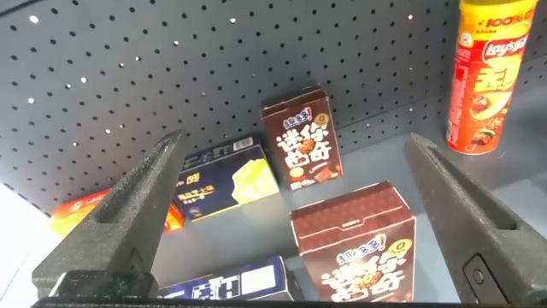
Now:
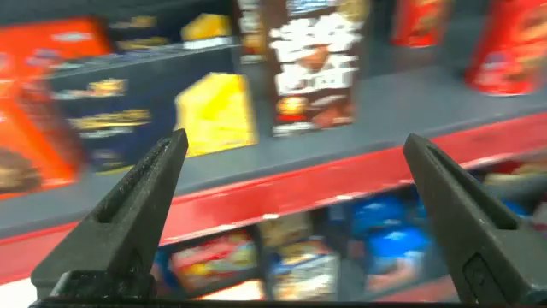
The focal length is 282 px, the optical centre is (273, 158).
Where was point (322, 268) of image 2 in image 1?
out of view
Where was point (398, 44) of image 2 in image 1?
[455, 149]
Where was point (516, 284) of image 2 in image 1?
on the gripper
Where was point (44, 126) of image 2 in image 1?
out of view
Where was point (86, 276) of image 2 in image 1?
on the gripper
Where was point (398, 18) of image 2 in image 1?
[452, 126]
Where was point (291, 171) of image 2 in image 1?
out of view
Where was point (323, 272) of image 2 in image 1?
out of view
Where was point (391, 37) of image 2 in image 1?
[446, 137]
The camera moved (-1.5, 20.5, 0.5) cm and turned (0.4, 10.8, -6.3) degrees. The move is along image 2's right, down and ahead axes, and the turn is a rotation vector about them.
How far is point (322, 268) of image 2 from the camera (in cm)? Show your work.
Same point in image 1: out of view, so can't triangulate
Depth ≈ 49.6 cm
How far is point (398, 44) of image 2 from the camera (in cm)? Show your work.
Same point in image 1: (455, 149)
Lens distortion: small
Without the rotation = (455, 149) rotated by (-0.4, -10.8, 6.3) degrees = (387, 167)
Disparity in y = 167 − 44 = 123 px
Pixels from centre = 167 − 158 = 9 px
Depth = (focal length × move down − pixels from centre × move ahead) ÷ disparity = (282 × 20.5 − 9 × 0.5) ÷ 123 = (5781 − 4.5) ÷ 123 = 5776.5 ÷ 123 = 47.0 cm
